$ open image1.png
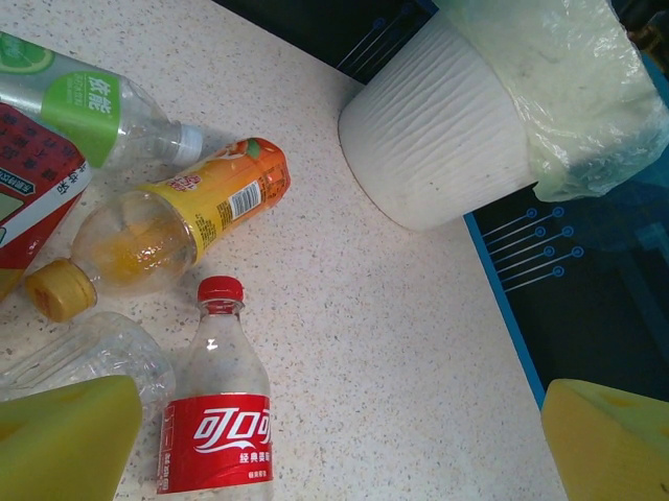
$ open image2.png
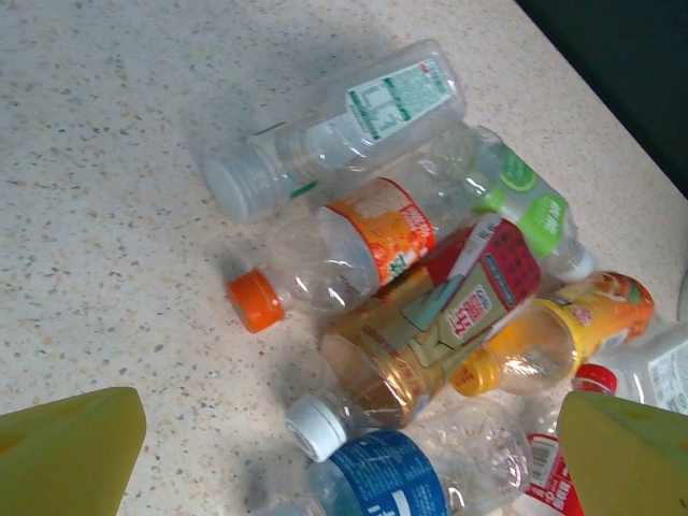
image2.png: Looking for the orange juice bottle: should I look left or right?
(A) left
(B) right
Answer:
B
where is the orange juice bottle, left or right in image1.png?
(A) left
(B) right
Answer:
A
